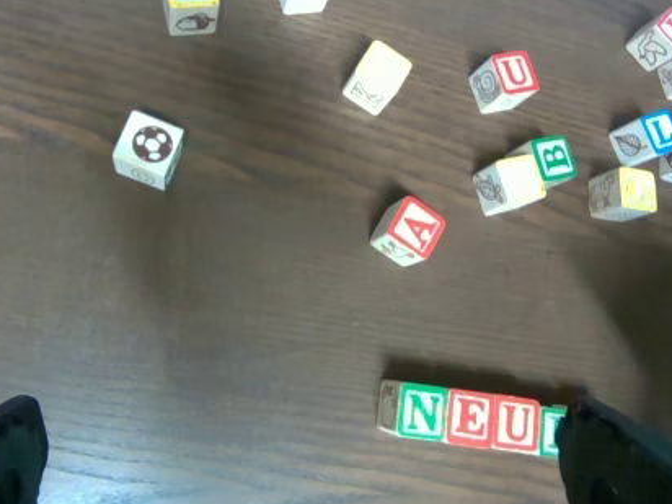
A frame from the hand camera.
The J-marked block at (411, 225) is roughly 0.036 m across.
